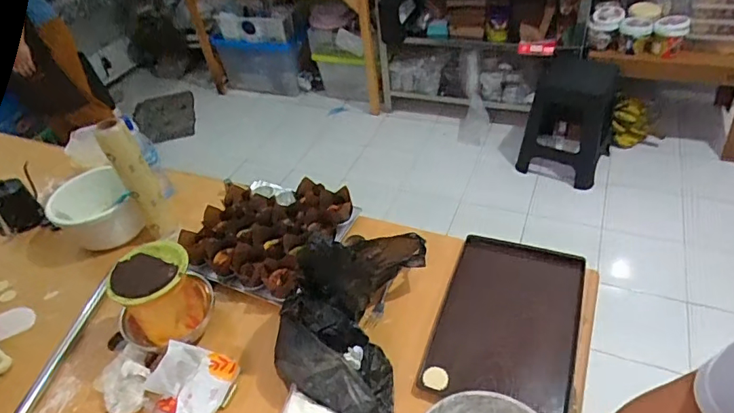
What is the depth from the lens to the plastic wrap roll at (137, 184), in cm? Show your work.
Edge pixels: (105, 120), (171, 235)
Actual size parallel to the image plane ~ 28.5 cm
Size in pixels = sqrt((171 - 105)**2 + (235 - 120)**2) = 133 px
Focal length ~ 490 px
Distance = focal length * actual size / size in pixels = 490 * 28.5 / 133 = 105.0 cm
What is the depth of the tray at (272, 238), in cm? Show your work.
Edge pixels: (177, 240), (358, 212)
Actual size parallel to the image plane ~ 39.6 cm
Size in pixels = sqrt((358 - 177)**2 + (240 - 212)**2) = 183 px
Distance = focal length * actual size / size in pixels = 490 * 39.6 / 183 = 106.0 cm
